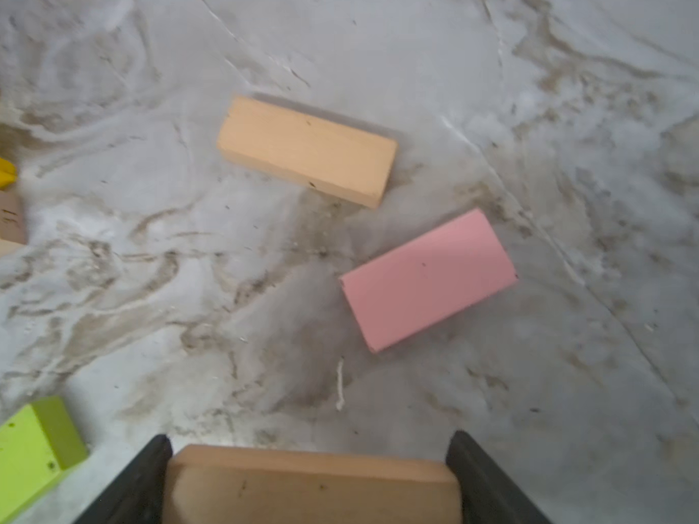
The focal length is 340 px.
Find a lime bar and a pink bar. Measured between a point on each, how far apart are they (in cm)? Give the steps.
Lime bar: pixel (30, 452), depth ≈ 13.3 cm
Pink bar: pixel (451, 267), depth ≈ 12.8 cm
Difference in the image plane ≈ 17.5 cm
Depth difference = 13.3 - 12.8 = 0.5 cm
Straight-line distance = √(difference in the image plane² + depth difference²) = √(17.5² + 0.5²) = 17.5 cm
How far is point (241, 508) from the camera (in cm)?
8.4
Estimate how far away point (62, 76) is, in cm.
18.1
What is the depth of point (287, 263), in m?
0.151
